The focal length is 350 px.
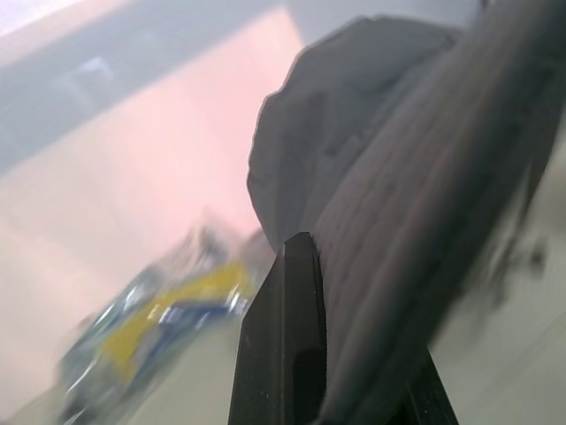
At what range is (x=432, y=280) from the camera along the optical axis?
69mm

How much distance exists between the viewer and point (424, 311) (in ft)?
0.221

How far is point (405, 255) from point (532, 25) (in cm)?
7.0

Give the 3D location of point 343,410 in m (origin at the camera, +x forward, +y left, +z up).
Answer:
(0.056, -0.010, -0.032)

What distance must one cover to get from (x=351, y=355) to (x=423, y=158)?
5.2 centimetres

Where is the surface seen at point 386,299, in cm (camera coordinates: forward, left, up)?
(6.8, -2.0, -1.7)

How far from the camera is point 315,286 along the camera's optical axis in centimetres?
7.8

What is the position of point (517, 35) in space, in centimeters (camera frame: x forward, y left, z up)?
(8.7, -5.9, 4.5)

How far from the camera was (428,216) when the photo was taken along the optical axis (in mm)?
75

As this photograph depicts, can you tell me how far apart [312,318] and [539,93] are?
7.2 cm

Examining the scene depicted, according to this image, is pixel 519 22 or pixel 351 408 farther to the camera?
pixel 519 22

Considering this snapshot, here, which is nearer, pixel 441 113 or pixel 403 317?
pixel 403 317

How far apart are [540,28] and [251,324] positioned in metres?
0.100

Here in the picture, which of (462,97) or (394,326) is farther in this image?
(462,97)

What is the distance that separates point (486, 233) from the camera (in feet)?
0.242

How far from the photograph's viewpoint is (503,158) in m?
0.075

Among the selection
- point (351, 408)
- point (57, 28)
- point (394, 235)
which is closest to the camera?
point (351, 408)

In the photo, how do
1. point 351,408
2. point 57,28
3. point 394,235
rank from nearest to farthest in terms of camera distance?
1. point 351,408
2. point 394,235
3. point 57,28

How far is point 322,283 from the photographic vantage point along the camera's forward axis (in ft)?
0.265

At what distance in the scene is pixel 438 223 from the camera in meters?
0.073

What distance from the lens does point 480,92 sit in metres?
0.088

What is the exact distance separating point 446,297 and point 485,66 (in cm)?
6.3
